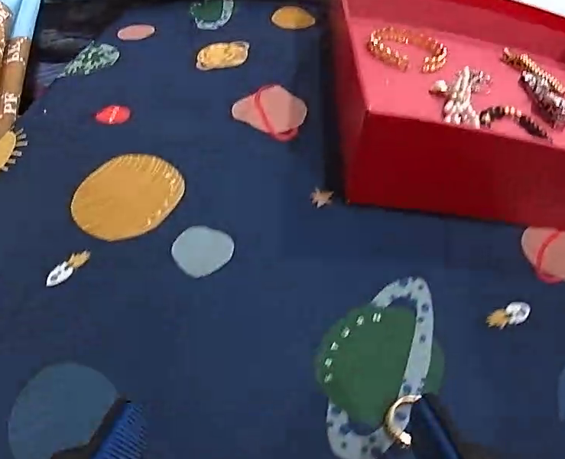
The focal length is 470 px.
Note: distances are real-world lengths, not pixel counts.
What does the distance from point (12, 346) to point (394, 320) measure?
0.142 metres

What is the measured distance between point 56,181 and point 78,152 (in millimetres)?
23

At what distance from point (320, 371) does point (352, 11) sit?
313 millimetres

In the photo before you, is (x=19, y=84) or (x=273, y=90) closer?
(x=273, y=90)

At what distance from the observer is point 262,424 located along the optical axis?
0.456 feet

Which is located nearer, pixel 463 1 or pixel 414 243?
pixel 414 243

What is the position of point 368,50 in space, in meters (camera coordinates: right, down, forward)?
(0.063, -0.132, 0.322)

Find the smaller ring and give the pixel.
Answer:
(399, 418)

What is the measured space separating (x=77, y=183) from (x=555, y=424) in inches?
9.06

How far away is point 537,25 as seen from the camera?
34.9 centimetres

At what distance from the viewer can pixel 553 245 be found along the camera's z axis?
205mm

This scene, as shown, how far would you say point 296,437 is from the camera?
0.137 metres

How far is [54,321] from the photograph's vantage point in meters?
0.157

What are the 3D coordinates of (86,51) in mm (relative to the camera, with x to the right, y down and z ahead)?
(-143, -134, 309)

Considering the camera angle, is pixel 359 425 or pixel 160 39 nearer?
pixel 359 425

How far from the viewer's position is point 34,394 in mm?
136

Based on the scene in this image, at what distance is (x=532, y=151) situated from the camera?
17.6 cm

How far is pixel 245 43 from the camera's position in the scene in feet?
1.042
